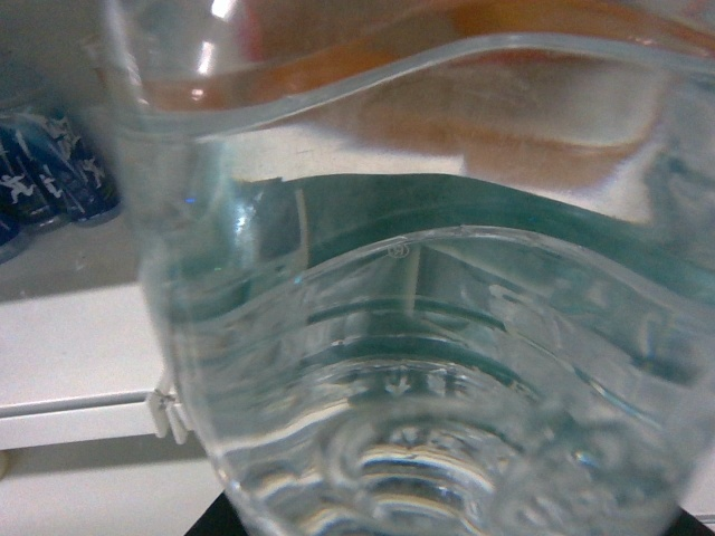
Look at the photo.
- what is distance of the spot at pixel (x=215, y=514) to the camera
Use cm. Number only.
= 8.5
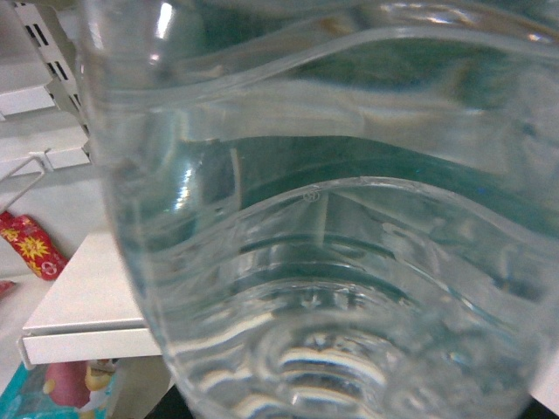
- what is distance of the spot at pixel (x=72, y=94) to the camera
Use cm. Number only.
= 53.9
